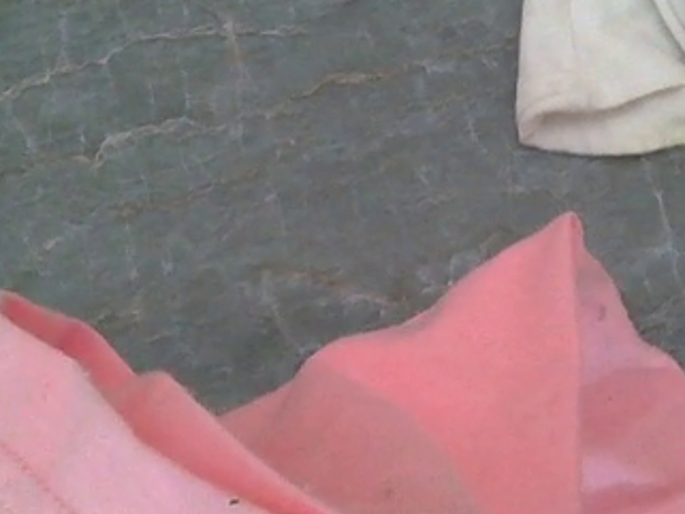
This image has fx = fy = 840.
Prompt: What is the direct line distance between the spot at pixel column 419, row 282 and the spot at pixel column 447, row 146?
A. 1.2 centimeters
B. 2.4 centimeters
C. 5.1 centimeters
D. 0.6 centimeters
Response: C. 5.1 centimeters

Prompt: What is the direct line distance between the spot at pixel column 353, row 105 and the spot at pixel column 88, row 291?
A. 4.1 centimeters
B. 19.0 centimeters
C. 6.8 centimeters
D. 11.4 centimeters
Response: D. 11.4 centimeters

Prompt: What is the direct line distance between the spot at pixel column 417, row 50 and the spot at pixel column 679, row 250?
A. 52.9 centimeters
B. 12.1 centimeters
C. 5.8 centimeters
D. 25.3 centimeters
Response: B. 12.1 centimeters

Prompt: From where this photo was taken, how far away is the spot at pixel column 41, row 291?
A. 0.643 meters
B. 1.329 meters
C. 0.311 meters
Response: C. 0.311 meters

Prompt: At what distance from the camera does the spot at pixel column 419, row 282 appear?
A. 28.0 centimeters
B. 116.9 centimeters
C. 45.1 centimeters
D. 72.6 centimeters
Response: A. 28.0 centimeters

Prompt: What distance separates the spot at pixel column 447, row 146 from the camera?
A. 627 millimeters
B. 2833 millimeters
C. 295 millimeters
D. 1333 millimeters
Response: C. 295 millimeters

